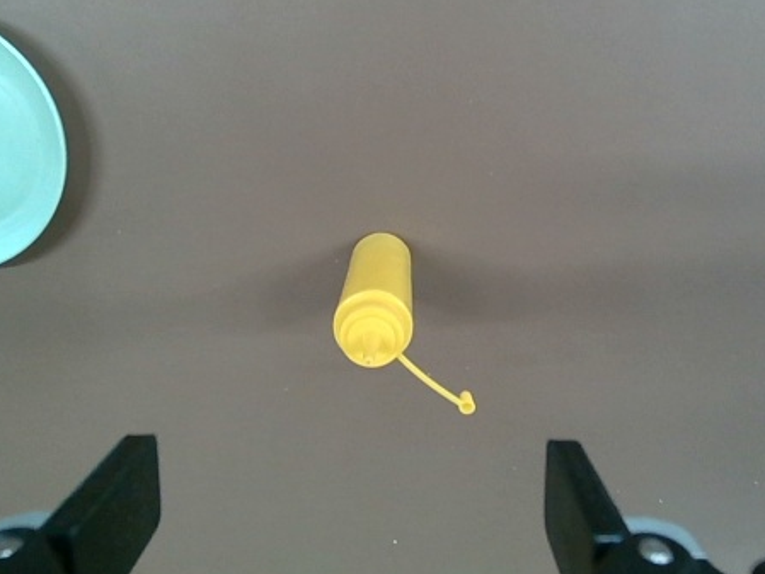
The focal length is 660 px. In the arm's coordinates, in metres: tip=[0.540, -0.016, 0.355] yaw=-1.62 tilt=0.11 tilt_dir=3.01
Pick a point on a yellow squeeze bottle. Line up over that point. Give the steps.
Yellow squeeze bottle: at (372, 321)
Where the gripper would land: (386, 189)
Error right in the image: about -0.006 m
Error up in the image: about -0.048 m
Image right, in the arm's axes = (cos(yaw), sin(yaw)) = (cos(-1.62), sin(-1.62)) = (-0.049, -0.999)
Image up, in the arm's axes = (-sin(yaw), cos(yaw)) = (0.999, -0.049)
Move = error right * image right + error up * image up = -0.006 * (-0.049, -0.999) + (-0.048) * (0.999, -0.049) = (-0.048, 0.008) m
New position = tip + move = (0.540, -0.016) + (-0.048, 0.008) = (0.492, -0.008) m
Distance to move = sqrt((-0.048)^2 + 0.008^2) = 0.049 m
Already lined up (within 0.02 m)? 0.049 >= 0.02, so no
